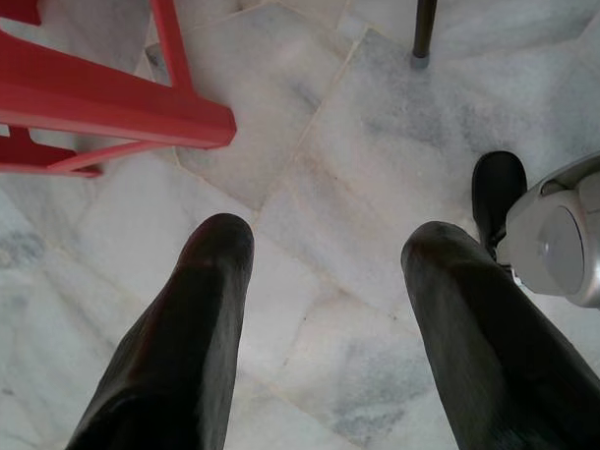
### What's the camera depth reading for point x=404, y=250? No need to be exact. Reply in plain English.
Point x=404, y=250 sits about 0.11 meters away.

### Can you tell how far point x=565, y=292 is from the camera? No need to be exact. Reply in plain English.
Point x=565, y=292 sits about 0.26 meters away.

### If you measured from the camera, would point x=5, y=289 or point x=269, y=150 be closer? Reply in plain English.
Point x=269, y=150 is in front.

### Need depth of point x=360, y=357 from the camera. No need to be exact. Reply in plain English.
About 0.66 meters.

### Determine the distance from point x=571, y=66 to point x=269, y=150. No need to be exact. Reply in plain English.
0.44 meters or so.

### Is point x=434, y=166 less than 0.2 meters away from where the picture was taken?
No

